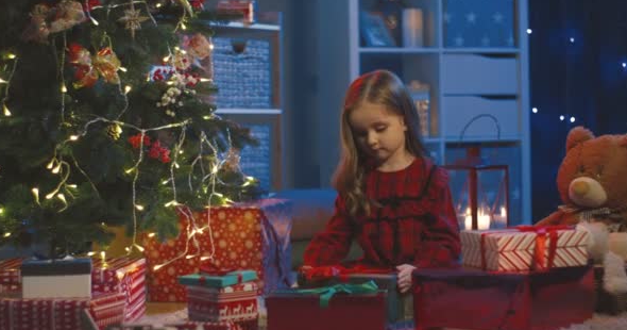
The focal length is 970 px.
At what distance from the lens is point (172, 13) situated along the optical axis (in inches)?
124

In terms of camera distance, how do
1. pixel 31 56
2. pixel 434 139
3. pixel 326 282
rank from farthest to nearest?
pixel 434 139
pixel 31 56
pixel 326 282

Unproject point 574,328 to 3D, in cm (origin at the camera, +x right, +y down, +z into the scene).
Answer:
(67, 42, 247)

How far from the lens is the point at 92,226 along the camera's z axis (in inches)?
112

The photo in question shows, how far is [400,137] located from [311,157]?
2.18 meters

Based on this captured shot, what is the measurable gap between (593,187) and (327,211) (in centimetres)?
116

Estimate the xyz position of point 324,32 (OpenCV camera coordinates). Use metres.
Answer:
(0.05, -0.62, 4.56)

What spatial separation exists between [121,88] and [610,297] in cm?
154

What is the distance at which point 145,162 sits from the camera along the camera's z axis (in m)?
2.98

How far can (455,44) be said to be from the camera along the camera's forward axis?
4302 mm

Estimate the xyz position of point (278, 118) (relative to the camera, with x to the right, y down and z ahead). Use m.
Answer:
(-0.16, -0.21, 4.39)

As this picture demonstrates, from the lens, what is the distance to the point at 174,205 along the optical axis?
3.00 metres

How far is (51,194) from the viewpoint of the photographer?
9.25 ft

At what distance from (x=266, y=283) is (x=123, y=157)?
2.12 ft

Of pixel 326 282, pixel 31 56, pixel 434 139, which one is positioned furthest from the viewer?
pixel 434 139

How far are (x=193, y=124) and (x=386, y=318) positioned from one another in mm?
983

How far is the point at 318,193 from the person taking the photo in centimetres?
386

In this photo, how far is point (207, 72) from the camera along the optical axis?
3933 mm

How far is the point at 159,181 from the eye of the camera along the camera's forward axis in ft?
9.76

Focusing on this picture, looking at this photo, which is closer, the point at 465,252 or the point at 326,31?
the point at 465,252

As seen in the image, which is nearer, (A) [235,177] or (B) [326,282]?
(B) [326,282]

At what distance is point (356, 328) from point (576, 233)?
0.70 meters

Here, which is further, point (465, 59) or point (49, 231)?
point (465, 59)
